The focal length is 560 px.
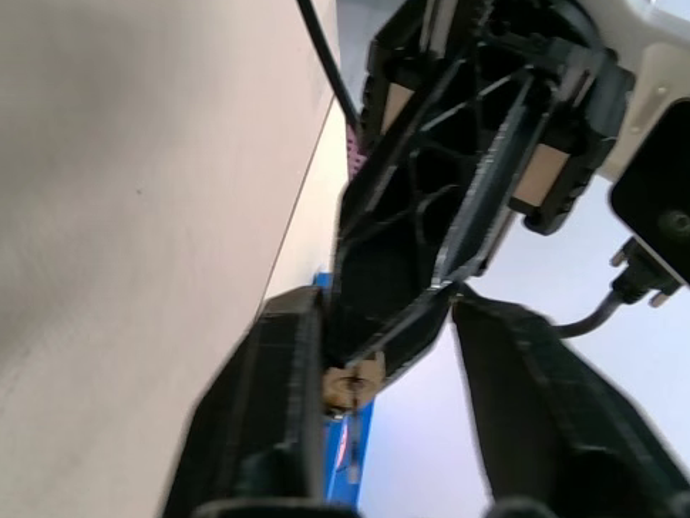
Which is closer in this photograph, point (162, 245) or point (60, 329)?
point (60, 329)

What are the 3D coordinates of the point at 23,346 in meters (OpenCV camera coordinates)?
(-0.100, 0.027, 0.174)

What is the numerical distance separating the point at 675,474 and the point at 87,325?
19.4 centimetres

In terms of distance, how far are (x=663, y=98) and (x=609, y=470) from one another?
4.05 inches

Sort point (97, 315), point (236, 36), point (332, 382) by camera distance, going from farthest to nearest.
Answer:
point (236, 36) > point (97, 315) > point (332, 382)

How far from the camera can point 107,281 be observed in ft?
0.704

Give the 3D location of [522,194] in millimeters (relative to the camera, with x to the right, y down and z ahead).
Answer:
(41, -15, 129)

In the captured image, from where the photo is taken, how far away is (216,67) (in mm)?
287

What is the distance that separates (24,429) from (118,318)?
5.7cm

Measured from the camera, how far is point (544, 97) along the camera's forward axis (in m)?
0.103

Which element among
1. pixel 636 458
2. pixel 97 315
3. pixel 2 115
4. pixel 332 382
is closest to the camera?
pixel 636 458

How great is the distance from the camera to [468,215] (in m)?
0.095

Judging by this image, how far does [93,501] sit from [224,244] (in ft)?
0.510

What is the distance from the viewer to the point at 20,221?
16.5 centimetres

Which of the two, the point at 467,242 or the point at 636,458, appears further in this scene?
the point at 467,242

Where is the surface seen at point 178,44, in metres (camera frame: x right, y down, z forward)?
(-0.071, -0.092, 0.245)

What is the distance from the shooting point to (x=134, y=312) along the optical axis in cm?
23.7

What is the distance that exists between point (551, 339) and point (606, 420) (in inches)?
0.69

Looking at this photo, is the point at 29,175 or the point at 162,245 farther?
the point at 162,245

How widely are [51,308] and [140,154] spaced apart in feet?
0.242

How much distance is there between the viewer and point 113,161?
0.691ft

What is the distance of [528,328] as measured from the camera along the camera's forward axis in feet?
0.286

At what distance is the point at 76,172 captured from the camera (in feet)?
0.621
